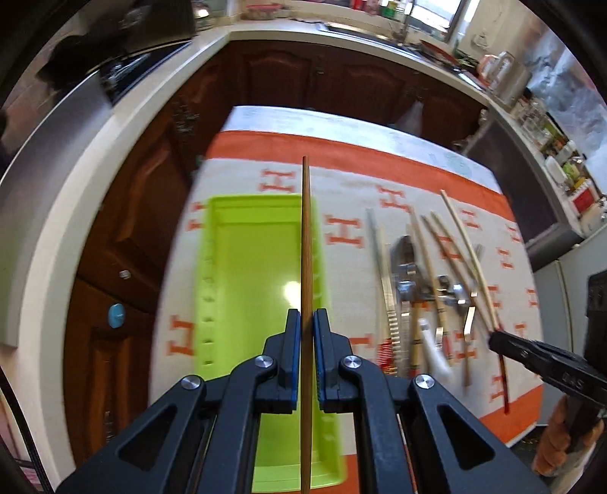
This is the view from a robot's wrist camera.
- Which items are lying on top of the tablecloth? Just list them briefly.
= A green tray, chopsticks, spoons and other utensils
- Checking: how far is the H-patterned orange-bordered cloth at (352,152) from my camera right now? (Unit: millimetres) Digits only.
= 363
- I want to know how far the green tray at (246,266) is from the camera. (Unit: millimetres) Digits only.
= 253
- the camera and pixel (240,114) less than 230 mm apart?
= No
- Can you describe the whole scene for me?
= This is a kitchen seen from above through a wide-angle lens, with dark wooden cabinets and a pale countertop curving around a cloth-covered table. Various items sit on the table in front of a black gripper, and a second black gripper reaches in from the right with a person's hand near it. A sink and window are at the back, with assorted bottles and jars along the right-hand counter.
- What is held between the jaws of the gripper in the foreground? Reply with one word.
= Chopstick
